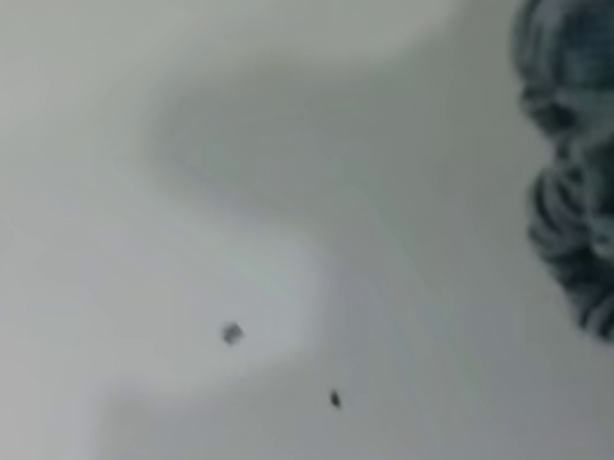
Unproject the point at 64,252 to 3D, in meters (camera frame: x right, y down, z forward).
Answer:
(-0.048, 0.004, 0.277)

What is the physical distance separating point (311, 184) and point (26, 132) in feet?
0.194

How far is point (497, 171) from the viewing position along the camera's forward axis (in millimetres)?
268

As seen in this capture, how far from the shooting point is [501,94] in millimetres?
270

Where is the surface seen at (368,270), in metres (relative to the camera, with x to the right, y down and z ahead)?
(0.012, 0.008, 0.268)

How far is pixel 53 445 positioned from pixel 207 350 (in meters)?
0.034

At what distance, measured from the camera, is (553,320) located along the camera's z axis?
26.1 cm

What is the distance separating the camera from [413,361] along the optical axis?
264mm

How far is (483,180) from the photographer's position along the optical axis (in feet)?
0.879

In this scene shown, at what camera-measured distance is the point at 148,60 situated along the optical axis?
28.1 cm

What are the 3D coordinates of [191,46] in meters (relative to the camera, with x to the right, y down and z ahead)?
(-0.023, -0.037, 0.281)

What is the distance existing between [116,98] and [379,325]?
0.231ft

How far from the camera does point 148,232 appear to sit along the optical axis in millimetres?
276

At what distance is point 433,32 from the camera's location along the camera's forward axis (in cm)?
27.4

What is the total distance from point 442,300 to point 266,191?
0.134ft

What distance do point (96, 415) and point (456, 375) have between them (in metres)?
0.069

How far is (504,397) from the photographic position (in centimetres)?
26.1

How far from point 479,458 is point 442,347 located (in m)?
0.021
